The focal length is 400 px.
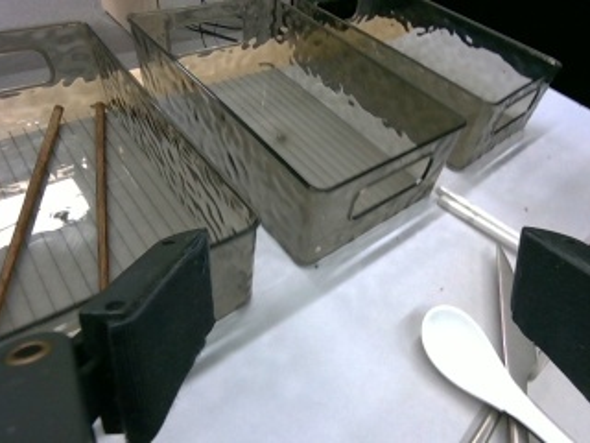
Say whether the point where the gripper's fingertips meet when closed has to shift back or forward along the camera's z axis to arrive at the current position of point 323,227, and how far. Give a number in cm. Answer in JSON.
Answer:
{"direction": "forward", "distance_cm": 14.7}

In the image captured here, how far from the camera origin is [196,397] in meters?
0.222

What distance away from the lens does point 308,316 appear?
10.23 inches

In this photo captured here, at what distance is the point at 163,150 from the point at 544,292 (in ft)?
0.885

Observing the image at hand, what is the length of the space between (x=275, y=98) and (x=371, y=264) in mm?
220

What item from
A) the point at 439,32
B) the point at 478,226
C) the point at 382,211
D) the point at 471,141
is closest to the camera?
the point at 382,211

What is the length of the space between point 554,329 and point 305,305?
0.195 m

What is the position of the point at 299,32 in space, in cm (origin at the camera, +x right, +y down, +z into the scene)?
(0.6, -19.5, 41.2)

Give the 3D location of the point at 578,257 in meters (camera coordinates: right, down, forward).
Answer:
(0.056, 0.007, 0.074)

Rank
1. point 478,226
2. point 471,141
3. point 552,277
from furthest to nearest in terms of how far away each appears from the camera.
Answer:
1. point 471,141
2. point 478,226
3. point 552,277

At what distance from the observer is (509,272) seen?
283mm

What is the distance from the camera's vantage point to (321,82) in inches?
16.28

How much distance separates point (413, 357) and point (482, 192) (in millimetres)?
187

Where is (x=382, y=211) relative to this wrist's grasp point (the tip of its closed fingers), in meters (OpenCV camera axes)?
(0.047, -0.015, 0.189)

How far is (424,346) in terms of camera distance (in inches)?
9.32

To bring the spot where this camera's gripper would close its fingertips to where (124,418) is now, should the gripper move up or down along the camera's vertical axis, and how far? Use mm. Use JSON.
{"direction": "down", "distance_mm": 25}

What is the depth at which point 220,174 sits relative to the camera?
23.1 centimetres

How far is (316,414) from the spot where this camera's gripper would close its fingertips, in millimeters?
147

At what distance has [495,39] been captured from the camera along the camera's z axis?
43.1cm

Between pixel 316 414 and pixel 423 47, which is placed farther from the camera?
pixel 423 47

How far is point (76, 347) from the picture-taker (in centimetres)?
6.7

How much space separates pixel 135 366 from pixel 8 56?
13.90 inches

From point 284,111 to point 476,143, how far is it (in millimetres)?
189

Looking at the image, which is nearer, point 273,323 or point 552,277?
point 552,277

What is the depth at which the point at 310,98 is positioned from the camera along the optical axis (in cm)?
42.9

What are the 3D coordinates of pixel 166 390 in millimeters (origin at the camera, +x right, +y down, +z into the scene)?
(-23, 31, 75)

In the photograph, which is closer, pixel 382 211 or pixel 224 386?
pixel 224 386
